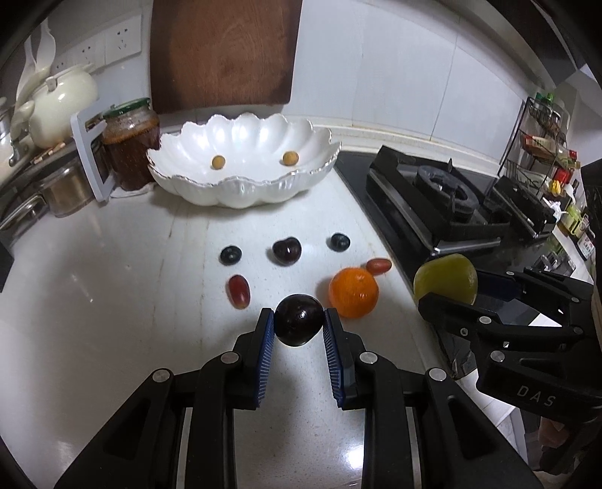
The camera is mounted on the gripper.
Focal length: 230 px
Compared to the scalloped white bowl at (241, 188), does the jar lie to the left or the right in this wrist-camera image?
Left

Tell me whether the jar needs to go down or up in the image to reach the dark plum.
Down

The dark cherry stays where it is. Does the jar need to be moved left or right to reach it?
Right

